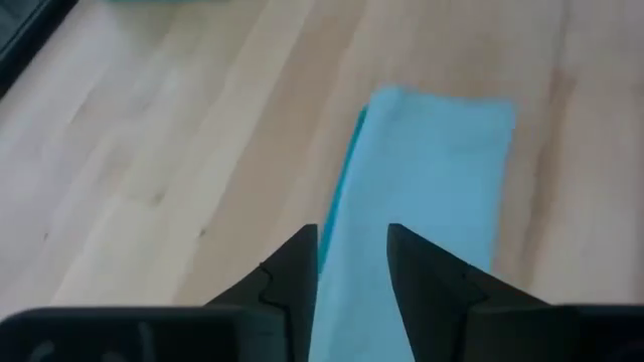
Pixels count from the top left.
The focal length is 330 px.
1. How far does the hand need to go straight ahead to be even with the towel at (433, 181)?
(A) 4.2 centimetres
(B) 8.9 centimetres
(B)
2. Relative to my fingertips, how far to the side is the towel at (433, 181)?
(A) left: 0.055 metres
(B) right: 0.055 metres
(B)
